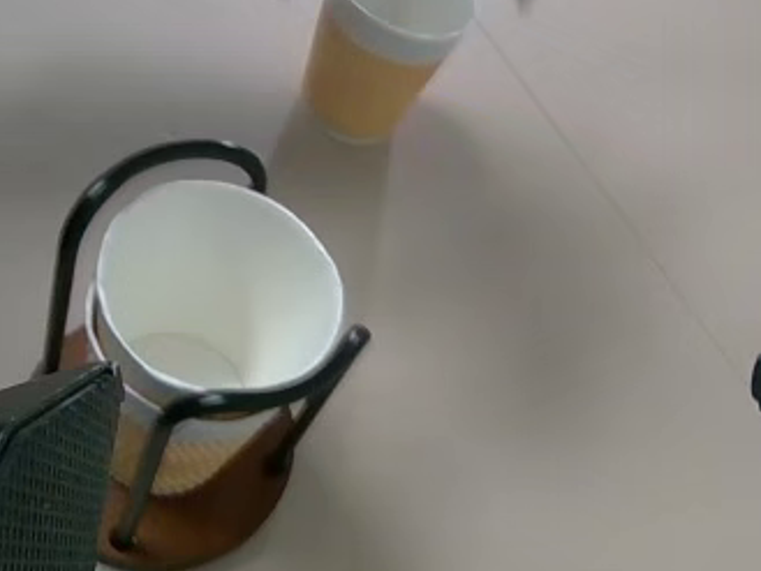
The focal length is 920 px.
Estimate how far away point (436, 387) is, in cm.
41.3
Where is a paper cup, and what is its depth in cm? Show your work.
Position in the image: (401, 5)
Opposite edges: (324, 1), (432, 73)
Size in the image = √((432 - 324)² + (73 - 1)²) = 130 px
Real size ≈ 6.1 cm
Distance = focal length · real size / size in the image = 920 · 6.1 / 130 = 43.2 cm
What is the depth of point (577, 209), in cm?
51.2
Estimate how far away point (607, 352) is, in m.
0.465
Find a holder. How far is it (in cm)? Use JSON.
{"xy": [149, 532], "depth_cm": 33.1}
